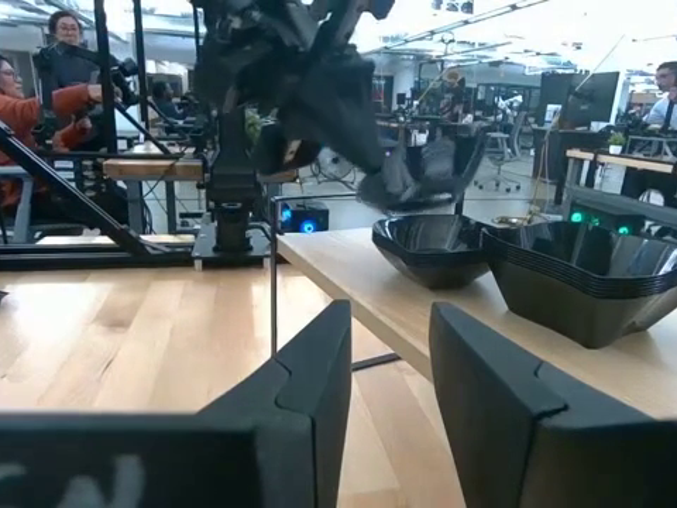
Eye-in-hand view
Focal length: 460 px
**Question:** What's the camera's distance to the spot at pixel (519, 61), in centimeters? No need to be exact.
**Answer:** Estimated at 401 cm.

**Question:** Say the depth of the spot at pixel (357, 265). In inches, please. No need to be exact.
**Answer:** Somewhere near 14 in.

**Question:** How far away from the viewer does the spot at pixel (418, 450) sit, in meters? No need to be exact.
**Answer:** Somewhere near 0.39 m.

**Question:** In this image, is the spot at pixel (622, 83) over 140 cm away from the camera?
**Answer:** yep

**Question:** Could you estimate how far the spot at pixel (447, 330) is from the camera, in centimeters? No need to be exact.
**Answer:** Somewhere near 9 cm.

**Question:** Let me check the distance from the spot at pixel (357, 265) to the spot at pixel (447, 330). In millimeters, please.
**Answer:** My estimate is 261 mm.

